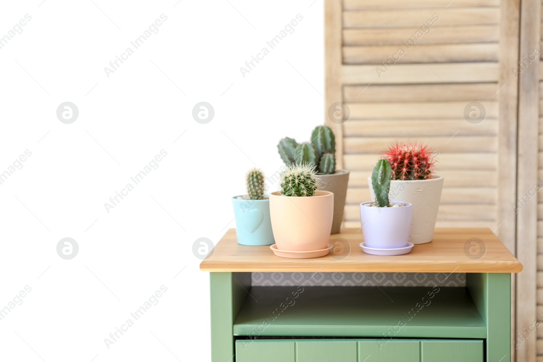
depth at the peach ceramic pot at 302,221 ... 1.16 m.
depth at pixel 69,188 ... 1.54 m.
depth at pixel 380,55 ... 1.51 m.
